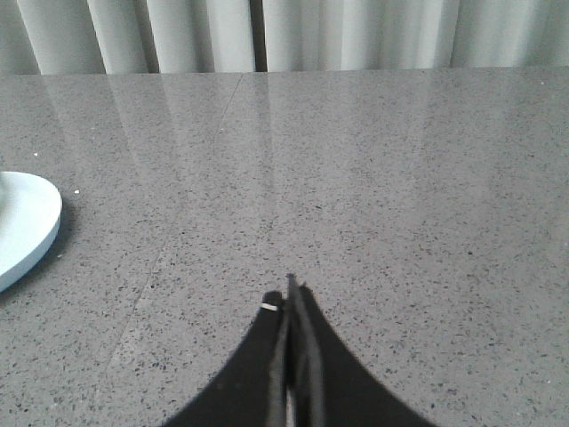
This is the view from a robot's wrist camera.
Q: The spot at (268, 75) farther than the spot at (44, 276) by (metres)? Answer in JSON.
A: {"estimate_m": 0.339}
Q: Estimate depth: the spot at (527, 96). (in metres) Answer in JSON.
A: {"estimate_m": 0.558}
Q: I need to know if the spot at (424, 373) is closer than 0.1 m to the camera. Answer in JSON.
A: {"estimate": false}
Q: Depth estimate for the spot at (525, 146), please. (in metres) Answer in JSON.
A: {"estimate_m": 0.453}
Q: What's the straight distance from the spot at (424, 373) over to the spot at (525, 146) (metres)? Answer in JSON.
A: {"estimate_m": 0.307}
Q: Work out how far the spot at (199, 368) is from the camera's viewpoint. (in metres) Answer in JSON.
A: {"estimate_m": 0.257}
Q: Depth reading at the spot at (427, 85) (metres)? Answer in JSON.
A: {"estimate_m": 0.602}
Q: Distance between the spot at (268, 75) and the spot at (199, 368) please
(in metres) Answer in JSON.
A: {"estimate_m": 0.503}
